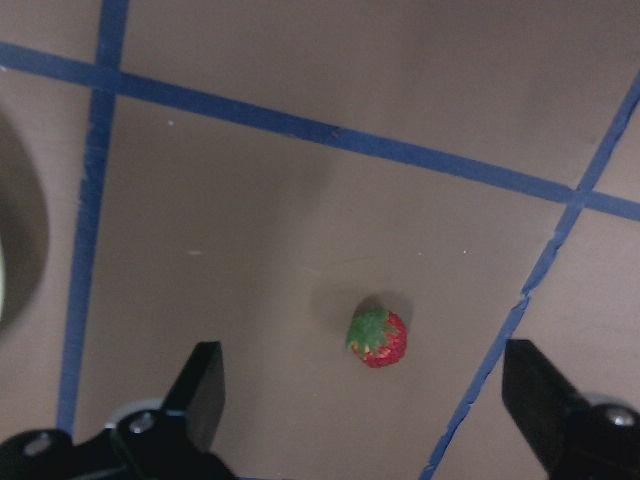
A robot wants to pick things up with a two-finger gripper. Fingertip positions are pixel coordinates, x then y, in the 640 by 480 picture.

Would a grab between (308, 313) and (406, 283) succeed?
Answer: No

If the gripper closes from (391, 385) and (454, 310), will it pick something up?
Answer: No

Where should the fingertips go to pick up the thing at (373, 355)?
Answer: [[325, 344], [417, 309]]

